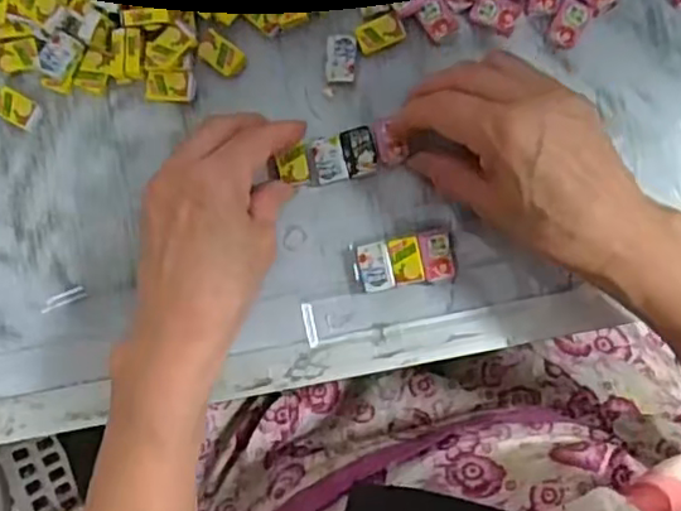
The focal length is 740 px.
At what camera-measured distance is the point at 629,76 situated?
1.329 ft

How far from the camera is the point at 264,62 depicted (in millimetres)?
426

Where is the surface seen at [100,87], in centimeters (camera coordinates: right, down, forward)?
(-13.9, -9.7, 42.8)

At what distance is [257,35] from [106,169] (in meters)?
0.117

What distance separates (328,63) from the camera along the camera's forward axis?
0.415 metres

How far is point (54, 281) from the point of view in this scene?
0.429 meters

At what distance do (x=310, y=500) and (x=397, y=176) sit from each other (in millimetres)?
181

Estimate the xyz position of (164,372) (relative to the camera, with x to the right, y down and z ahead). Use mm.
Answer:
(-78, 52, 328)

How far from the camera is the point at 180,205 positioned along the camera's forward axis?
13.39 inches

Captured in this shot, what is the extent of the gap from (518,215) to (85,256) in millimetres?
248

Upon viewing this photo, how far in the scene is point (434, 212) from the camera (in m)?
0.410

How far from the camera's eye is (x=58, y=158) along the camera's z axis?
433mm

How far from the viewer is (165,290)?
0.334 meters

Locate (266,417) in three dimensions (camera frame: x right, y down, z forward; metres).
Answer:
(-0.050, 0.110, 0.504)

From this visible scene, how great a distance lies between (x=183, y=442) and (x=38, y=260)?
165 mm

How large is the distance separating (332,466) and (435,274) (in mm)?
120

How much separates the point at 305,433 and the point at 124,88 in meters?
0.248

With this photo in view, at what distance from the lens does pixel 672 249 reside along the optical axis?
335 mm
